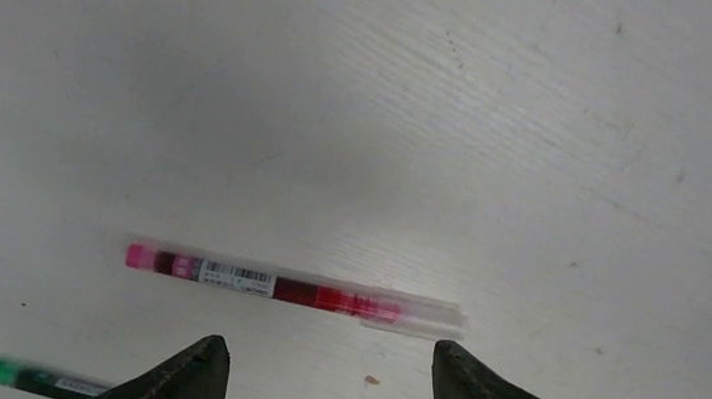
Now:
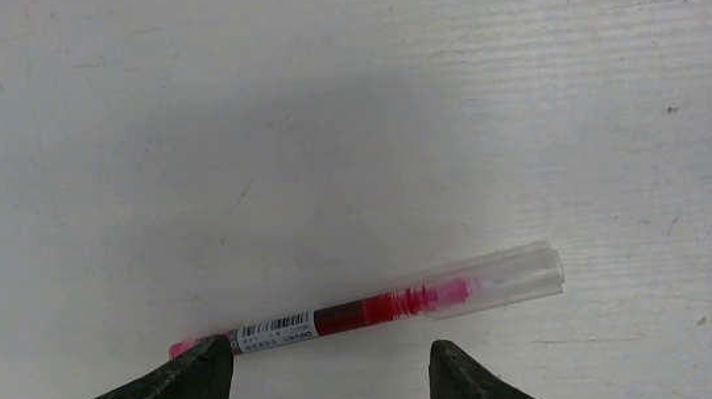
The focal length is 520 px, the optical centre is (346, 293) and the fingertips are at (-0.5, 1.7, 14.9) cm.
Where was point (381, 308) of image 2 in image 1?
[331, 300]
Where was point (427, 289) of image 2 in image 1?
[371, 301]
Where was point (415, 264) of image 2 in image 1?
[367, 278]
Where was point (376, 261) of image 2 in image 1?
[341, 262]
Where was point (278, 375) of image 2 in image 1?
[212, 309]
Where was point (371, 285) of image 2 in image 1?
[325, 276]
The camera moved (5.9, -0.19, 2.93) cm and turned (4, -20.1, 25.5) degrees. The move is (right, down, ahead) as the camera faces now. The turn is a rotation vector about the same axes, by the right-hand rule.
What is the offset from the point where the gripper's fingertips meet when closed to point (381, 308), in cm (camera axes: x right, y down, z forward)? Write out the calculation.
In image 1: (331, 300)
Lens distortion: small
Corrected for the turn = (331, 300) rotated by (-4, 20.1, -25.5) degrees = (527, 301)
Shift in x = 527 - 381 = 146 px
Pixels from centre = 527 - 346 = 181 px
Depth = (focal length · move right - pixels from centre · move ahead) / shift = (520 · 5.9 - 181 · 2.93) / 146 = (3068 - 530.33) / 146 = 2537.67 / 146 = 17.4 cm
Right of the camera = (x - centre x) · depth / focal length = (381 - 346) · 17.4 / 520 = 1.2 cm
Down from the camera = (y - centre y) · depth / focal length = (308 - 293) · 17.4 / 520 = 0.5 cm
From the fingertips = (right, down, depth) - fingertips = (1.2, 0.5, 17.4) - (-0.5, 1.7, 14.9) = (1.7, -1.2, 2.5) cm
Would the fingertips close on that exact spot? no
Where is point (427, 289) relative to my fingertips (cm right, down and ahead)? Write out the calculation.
In image 1: (371, 301)
Lens distortion: small
Corrected for the turn = (371, 301) rotated by (-4, 20.1, -25.5) degrees = (569, 283)
Shift in x = 569 - 427 = 142 px
Pixels from centre = 569 - 346 = 223 px
Depth = (focal length · move right - pixels from centre · move ahead) / shift = (520 · 5.9 - 223 · 2.93) / 142 = (3068 - 653.39) / 142 = 2414.61 / 142 = 17.0 cm
Right of the camera = (x - centre x) · depth / focal length = (427 - 346) · 17.0 / 520 = 2.6 cm
Down from the camera = (y - centre y) · depth / focal length = (289 - 293) · 17.0 / 520 = -0.1 cm
From the fingertips = (right, down, depth) - fingertips = (2.6, -0.1, 17.0) - (-0.5, 1.7, 14.9) = (3.1, -1.8, 2.1) cm
Would the fingertips close on that exact spot? no
